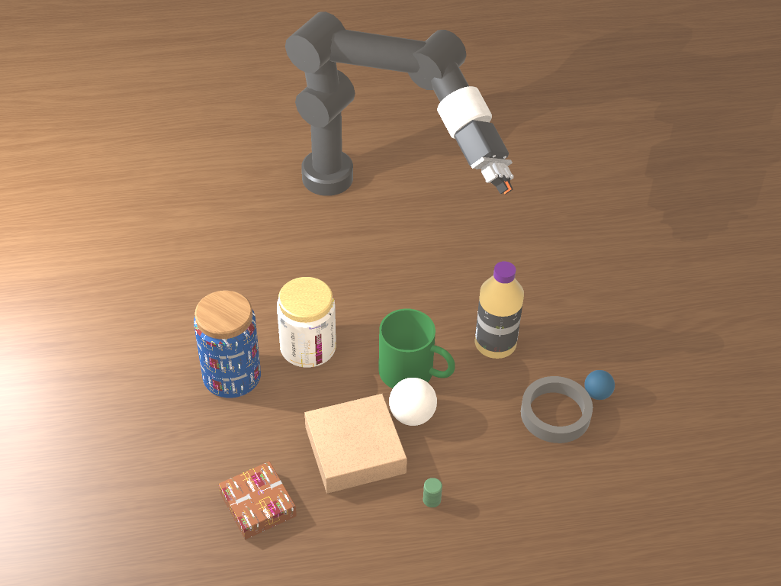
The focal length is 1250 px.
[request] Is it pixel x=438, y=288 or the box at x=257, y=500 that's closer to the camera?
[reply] The box at x=257, y=500.
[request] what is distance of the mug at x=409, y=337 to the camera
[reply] 6.0 ft.
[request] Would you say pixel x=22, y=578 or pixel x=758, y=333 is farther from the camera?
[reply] Pixel x=758, y=333.
